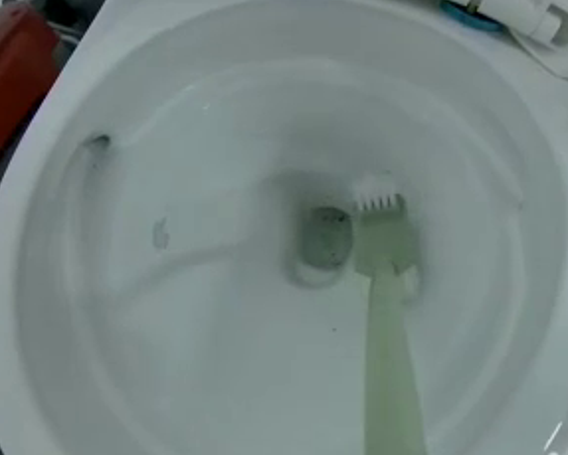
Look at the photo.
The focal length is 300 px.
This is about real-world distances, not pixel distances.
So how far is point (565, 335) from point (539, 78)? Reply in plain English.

From point (565, 335) to point (539, 78) it is 19.6 cm.

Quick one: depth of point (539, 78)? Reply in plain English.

Measured from the camera, point (539, 78) is 17.2 cm away.

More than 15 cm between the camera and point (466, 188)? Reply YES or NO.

YES

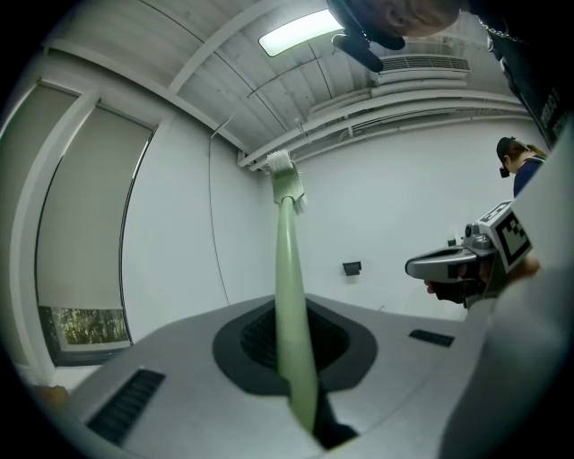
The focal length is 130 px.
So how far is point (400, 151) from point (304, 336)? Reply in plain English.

From point (400, 151) to point (304, 336) it is 195.2 cm.

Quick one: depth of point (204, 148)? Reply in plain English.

Measured from the camera, point (204, 148) is 120.2 cm away.

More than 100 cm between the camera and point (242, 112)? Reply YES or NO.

YES

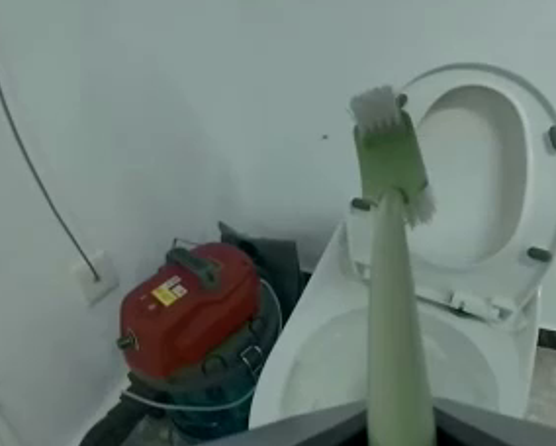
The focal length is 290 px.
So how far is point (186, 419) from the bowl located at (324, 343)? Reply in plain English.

From point (186, 419) to the bowl located at (324, 343) it is 33.1 cm.

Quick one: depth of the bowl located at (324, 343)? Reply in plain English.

Measured from the camera, the bowl located at (324, 343) is 46.9 cm away.

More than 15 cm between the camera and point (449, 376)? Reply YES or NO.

YES

